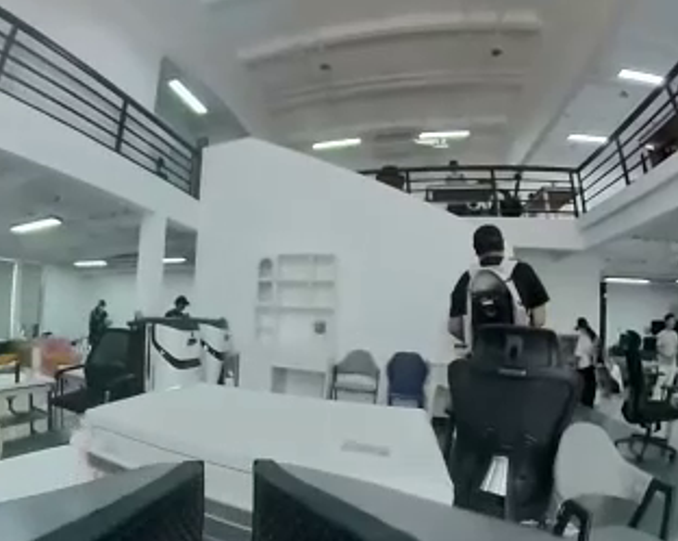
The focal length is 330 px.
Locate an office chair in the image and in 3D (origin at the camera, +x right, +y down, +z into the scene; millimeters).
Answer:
(509, 398), at (674, 464, 1218)

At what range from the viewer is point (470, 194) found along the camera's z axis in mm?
5650

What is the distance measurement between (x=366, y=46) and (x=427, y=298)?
485.5cm

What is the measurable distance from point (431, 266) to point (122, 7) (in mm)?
4848

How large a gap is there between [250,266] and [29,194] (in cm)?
291.5

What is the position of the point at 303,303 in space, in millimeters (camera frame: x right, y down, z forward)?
(-408, 380, 3840)

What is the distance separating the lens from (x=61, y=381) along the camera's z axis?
192.3cm

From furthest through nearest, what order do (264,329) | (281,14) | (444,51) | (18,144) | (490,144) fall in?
(490,144)
(444,51)
(281,14)
(264,329)
(18,144)

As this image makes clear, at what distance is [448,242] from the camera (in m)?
4.01

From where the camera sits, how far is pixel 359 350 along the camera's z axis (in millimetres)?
3766

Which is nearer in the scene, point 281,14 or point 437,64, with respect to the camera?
point 281,14

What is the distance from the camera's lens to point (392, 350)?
377.4 centimetres

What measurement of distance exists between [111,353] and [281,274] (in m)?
2.13

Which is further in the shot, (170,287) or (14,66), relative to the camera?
(170,287)

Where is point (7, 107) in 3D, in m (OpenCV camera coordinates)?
(-2.308, -1.347, 1.491)

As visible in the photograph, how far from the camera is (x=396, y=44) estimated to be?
18.804 ft

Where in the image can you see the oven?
[270, 439]

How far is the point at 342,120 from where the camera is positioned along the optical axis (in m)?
8.03

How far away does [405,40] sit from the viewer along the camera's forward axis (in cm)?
562.9
